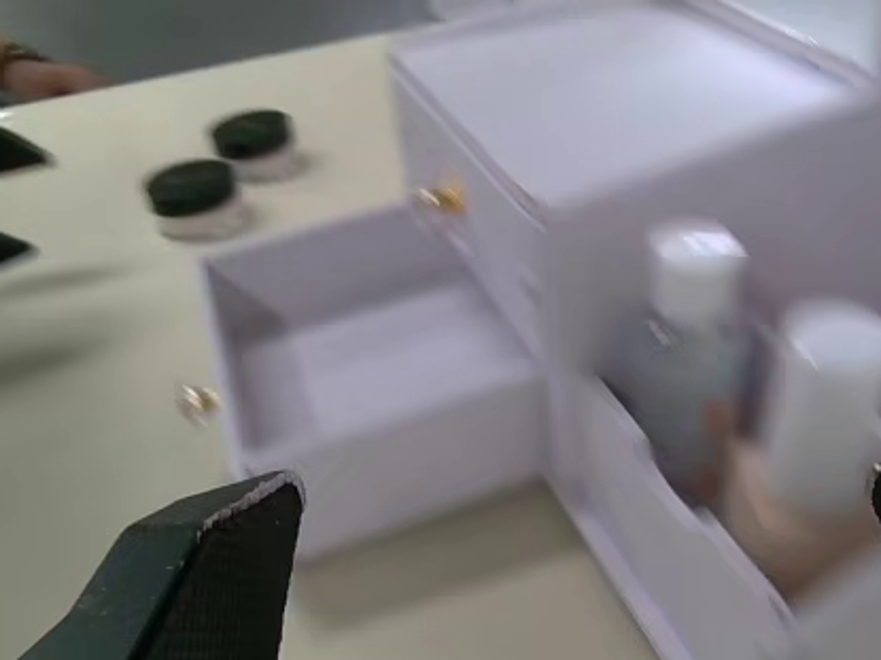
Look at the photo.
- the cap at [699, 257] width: 1 inch
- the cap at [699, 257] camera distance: 9 inches
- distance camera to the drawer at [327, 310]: 15 inches
